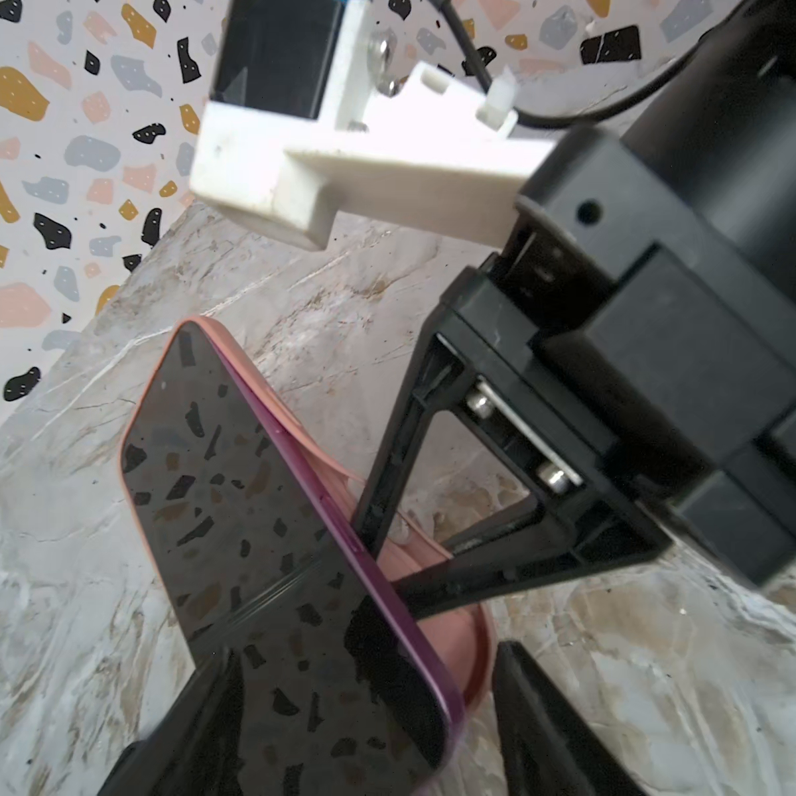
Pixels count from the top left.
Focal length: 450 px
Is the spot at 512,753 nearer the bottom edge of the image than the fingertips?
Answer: yes
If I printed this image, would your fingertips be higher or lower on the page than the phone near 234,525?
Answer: lower
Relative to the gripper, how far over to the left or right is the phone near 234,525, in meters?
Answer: left by 0.04
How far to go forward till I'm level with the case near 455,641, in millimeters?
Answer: 21
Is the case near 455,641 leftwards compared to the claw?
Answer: no
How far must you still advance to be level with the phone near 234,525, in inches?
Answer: 2
